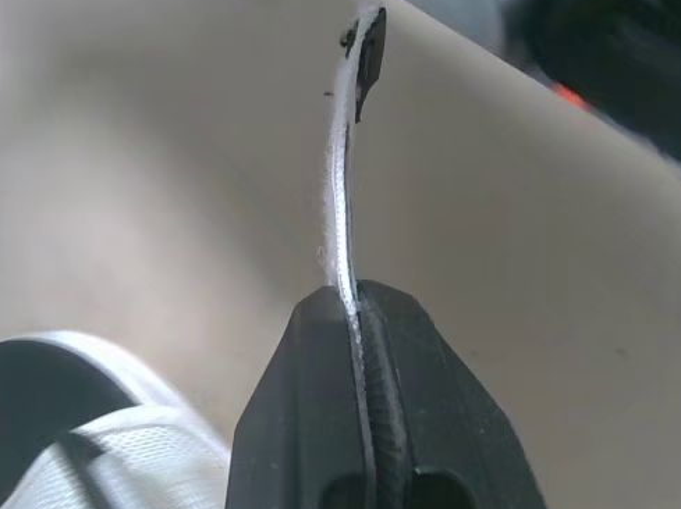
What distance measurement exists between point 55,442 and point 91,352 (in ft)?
0.140

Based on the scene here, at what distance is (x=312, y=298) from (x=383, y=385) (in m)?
0.022

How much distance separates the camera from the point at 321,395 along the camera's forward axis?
6.4cm

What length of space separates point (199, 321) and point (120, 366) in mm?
26

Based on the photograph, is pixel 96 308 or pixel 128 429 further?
pixel 96 308

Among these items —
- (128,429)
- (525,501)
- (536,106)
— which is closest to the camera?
(525,501)

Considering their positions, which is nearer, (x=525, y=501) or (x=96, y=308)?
(x=525, y=501)

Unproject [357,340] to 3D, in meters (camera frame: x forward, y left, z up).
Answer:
(0.076, -0.002, -0.012)

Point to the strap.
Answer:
[337,182]

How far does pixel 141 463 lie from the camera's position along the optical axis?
106mm

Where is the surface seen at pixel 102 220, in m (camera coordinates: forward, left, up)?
(0.173, 0.077, 0.011)

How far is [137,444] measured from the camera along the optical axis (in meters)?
0.110

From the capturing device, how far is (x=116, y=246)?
169mm

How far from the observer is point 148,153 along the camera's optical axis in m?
0.178

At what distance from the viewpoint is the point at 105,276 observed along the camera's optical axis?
16.6 cm

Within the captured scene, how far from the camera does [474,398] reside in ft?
0.218

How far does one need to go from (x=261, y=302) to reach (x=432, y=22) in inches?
3.80

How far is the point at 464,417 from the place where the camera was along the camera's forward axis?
2.50 inches
